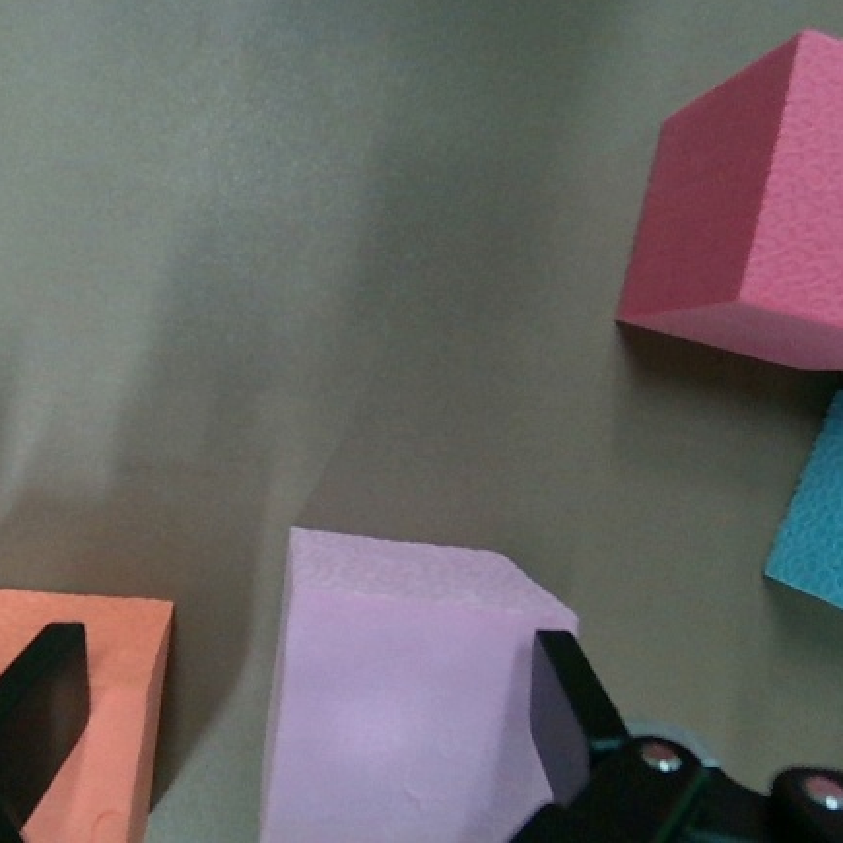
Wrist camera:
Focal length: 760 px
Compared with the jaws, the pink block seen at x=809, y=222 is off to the right.
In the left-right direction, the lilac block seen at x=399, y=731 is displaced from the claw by 1.8 cm right.
